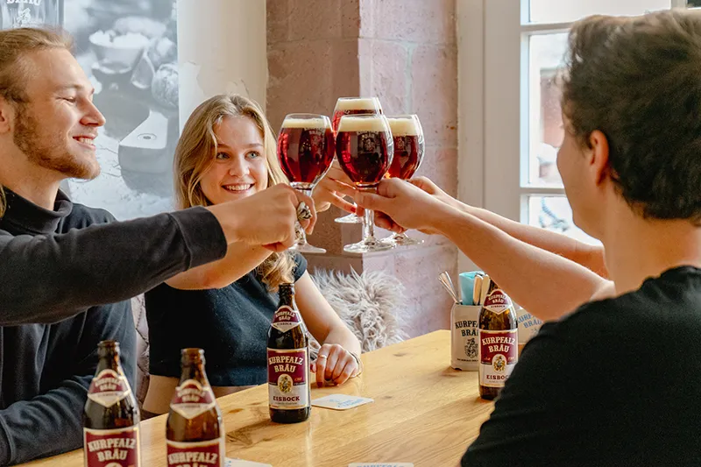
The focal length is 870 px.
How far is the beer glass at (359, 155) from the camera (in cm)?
164.2
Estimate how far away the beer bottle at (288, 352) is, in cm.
158.3
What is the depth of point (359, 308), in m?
2.89
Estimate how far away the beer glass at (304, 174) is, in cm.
145.7
